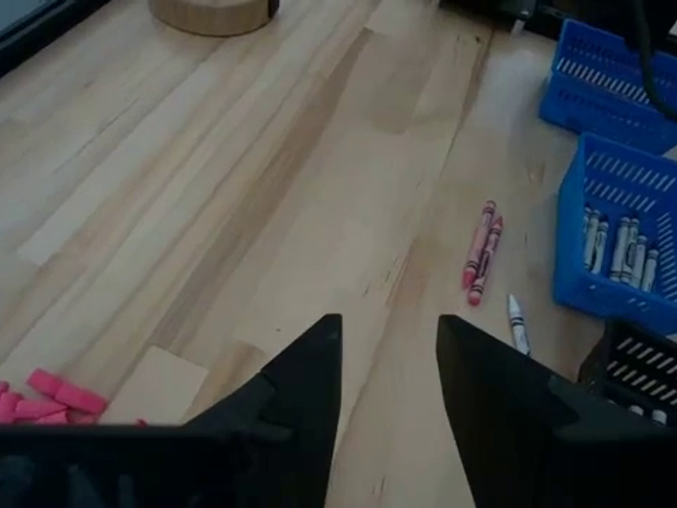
Prompt: If a visual-servo error is the grey-white crayon at pixel (625, 220)'s pixel position minus the pinkish-red crayon at pixel (481, 232)'s, does the x part of that error point left or right?
Response: right

Prompt: Without any mirroring error, which side of the gripper does the grey-white crayon at pixel (625, 220) show up on in the camera image, left or right?
Response: right

Prompt: Would the pinkish-red crayon at pixel (481, 232) be cut away before the middle if you cropped the photo bit by bit from its right side?
Response: yes

